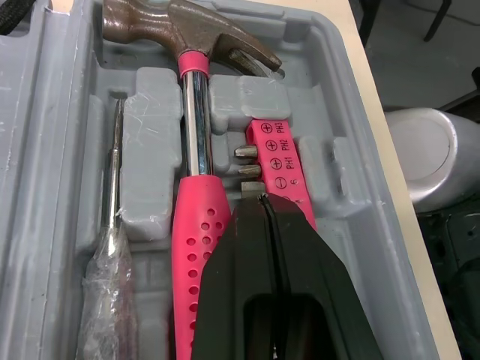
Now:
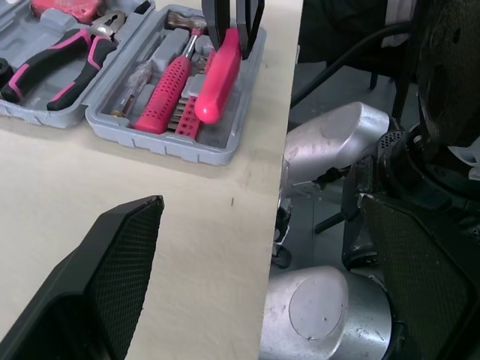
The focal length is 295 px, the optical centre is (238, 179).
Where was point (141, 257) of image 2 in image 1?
on the gripper
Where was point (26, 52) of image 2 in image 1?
out of view
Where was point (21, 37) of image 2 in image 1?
out of view
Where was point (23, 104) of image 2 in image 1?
out of view
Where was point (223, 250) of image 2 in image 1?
out of view
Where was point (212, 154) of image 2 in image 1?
out of view
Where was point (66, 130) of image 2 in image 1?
out of view
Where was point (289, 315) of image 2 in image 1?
out of view
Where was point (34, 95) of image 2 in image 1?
out of view
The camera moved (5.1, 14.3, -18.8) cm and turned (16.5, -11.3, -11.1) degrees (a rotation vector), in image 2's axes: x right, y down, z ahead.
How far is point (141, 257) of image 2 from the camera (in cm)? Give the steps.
Match in image 1: it moves with the camera, so can't triangulate
Estimated depth ≈ 8.2 cm
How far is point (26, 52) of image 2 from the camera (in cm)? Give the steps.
Match in image 1: out of view, so can't triangulate
Estimated depth ≈ 25.7 cm
